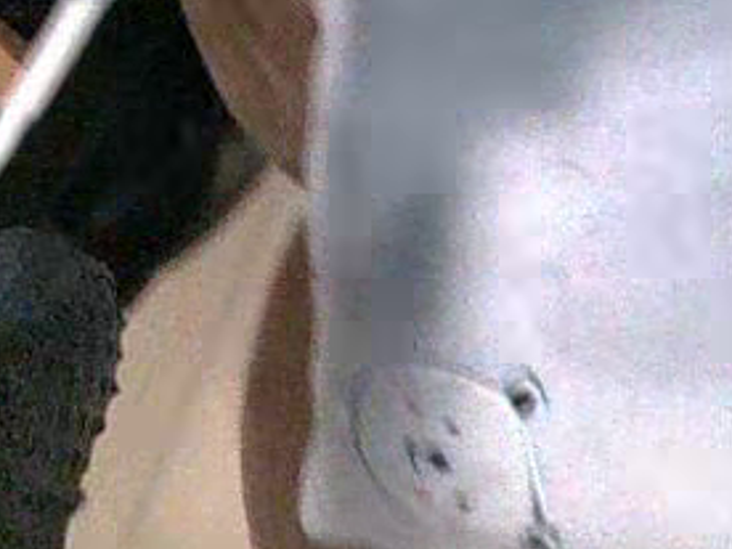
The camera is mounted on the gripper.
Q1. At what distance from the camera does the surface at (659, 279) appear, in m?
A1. The depth is 0.302 metres.

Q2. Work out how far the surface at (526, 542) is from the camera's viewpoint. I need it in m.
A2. Roughly 0.329 metres from the viewpoint.

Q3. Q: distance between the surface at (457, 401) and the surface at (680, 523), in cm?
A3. Best guess: 7.2 centimetres.

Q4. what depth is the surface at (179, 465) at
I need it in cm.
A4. 104.3 centimetres from the camera.

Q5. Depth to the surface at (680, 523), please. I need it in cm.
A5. Roughly 30.2 centimetres.

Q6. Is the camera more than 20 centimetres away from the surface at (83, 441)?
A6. no

